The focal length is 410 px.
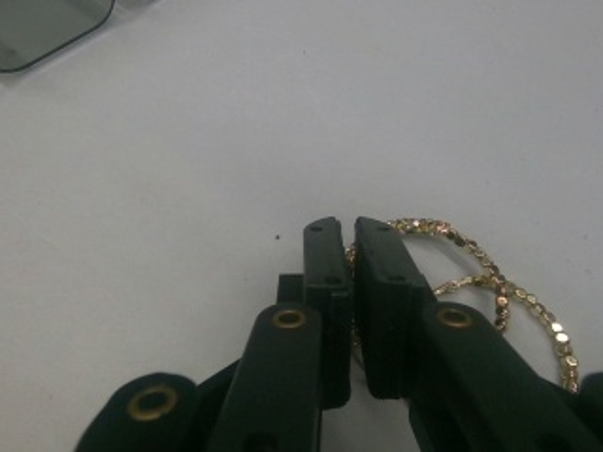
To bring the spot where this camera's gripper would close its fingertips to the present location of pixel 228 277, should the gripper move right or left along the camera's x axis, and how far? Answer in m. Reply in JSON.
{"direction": "left", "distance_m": 0.029}

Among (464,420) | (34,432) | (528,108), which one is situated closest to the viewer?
(464,420)

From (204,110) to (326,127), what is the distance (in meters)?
0.044

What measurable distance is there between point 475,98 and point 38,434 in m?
0.166

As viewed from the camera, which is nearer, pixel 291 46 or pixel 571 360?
pixel 571 360

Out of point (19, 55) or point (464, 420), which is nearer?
point (464, 420)

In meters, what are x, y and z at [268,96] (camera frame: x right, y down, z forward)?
(-0.012, -0.047, 0.149)

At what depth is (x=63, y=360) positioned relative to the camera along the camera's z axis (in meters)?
0.102

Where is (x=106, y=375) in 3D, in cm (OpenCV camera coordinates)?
(-4.8, 3.7, 10.0)

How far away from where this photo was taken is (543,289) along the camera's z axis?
0.112 metres

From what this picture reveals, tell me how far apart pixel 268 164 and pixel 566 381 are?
3.97 inches

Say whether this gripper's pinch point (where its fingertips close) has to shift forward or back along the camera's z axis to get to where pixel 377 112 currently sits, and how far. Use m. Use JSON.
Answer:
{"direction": "forward", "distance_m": 0.034}

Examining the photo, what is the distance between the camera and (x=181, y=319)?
0.107 meters

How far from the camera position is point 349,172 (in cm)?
13.2

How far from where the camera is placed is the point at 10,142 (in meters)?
0.137

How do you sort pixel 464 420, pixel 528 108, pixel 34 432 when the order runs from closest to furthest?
1. pixel 464 420
2. pixel 34 432
3. pixel 528 108

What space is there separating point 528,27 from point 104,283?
0.191 meters

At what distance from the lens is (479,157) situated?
0.136m

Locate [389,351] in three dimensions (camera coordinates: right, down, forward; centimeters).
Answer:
(1.6, 2.2, 7.3)

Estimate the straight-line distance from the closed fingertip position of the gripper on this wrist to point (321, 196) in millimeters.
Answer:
22

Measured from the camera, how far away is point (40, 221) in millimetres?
122

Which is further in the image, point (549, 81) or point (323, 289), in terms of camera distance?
point (549, 81)

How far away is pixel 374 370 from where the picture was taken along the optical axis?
0.075 m

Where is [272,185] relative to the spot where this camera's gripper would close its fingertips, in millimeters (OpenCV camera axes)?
(-18, -19, 17)

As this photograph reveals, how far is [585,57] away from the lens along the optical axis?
16.3cm

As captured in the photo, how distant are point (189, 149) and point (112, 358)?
6.9cm

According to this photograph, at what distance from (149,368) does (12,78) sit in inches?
4.98
